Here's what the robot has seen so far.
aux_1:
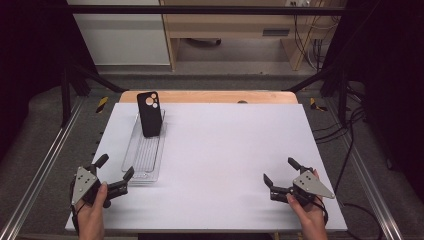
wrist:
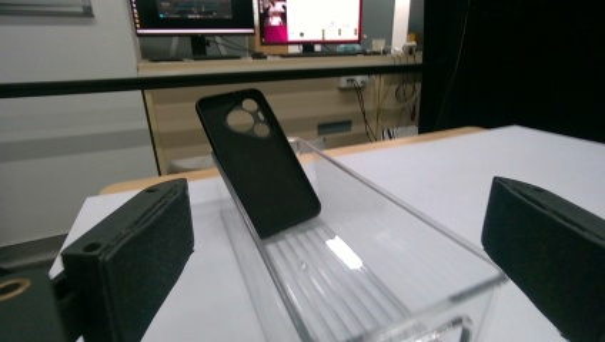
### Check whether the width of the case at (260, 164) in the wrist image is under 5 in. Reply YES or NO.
YES

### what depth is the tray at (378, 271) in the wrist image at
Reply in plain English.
About 9.3 in.

